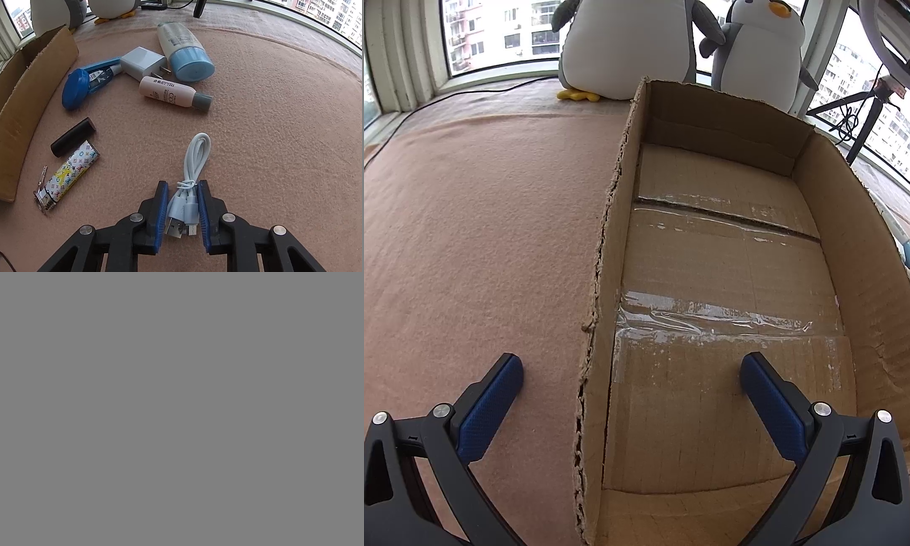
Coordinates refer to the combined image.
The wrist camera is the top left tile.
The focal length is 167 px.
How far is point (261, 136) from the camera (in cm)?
14.1
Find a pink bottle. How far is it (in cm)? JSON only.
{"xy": [169, 91], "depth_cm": 14.5}
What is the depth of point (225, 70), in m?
0.181
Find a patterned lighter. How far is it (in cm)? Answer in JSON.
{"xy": [73, 171], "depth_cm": 12.3}
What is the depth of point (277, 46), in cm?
21.1
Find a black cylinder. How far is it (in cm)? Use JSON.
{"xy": [73, 137], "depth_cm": 13.6}
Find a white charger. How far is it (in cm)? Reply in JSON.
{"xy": [140, 62], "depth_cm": 16.0}
